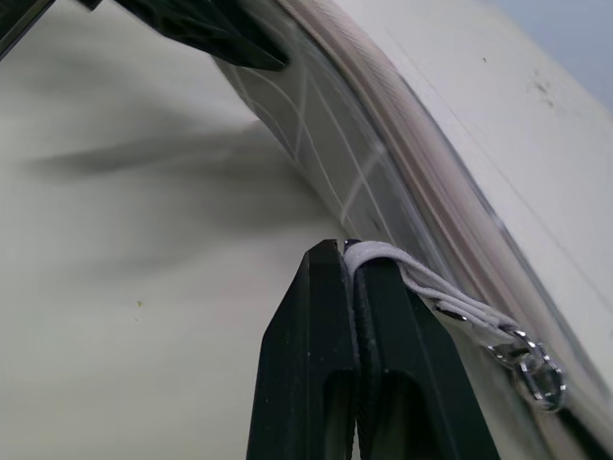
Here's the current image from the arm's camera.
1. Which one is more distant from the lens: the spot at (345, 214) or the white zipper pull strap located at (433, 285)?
the spot at (345, 214)
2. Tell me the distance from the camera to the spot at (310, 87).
12.6 cm
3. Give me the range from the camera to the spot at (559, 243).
28.8 cm
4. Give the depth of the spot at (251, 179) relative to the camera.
19.3 cm
